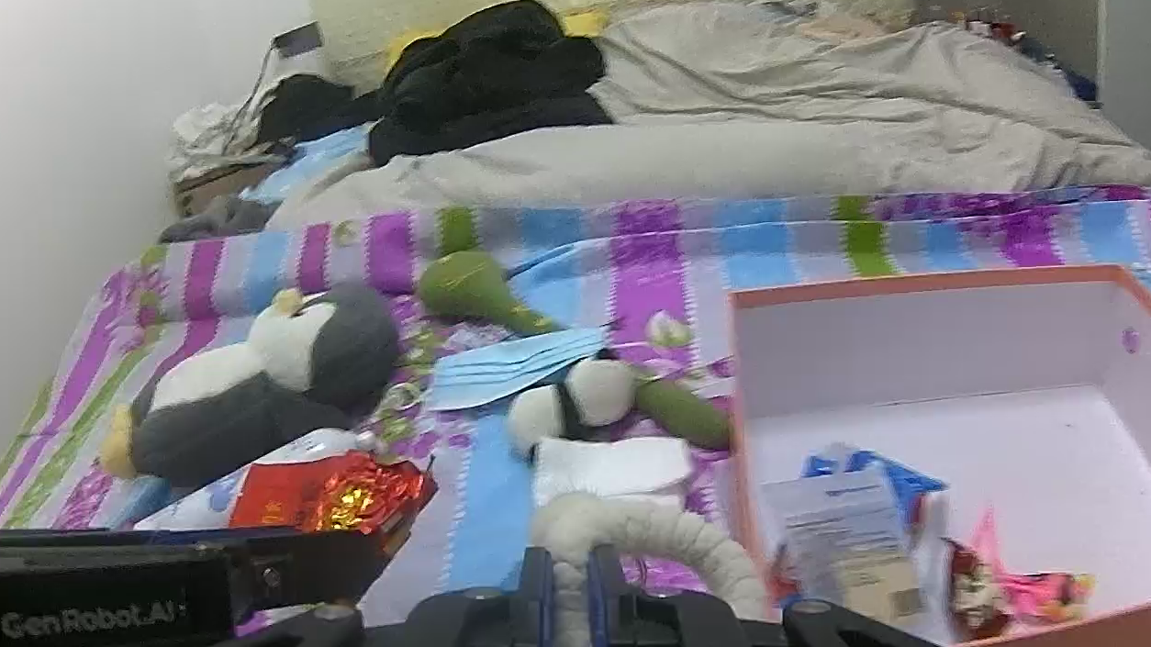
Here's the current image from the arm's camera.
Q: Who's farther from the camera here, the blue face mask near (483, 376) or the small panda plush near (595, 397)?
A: Comparing the small panda plush near (595, 397) and the blue face mask near (483, 376), the more distant object is the blue face mask.
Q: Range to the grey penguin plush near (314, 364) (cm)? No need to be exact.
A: From where the picture was taken, the grey penguin plush near (314, 364) is about 61 cm away.
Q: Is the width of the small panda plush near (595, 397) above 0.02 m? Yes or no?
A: yes
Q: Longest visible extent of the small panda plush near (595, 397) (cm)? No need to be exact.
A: The object referred to as the small panda plush near (595, 397) is roughly 11 cm long.
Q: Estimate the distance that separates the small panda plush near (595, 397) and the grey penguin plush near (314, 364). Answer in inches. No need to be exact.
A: The straight-line distance between the small panda plush near (595, 397) and the grey penguin plush near (314, 364) is 11 in.
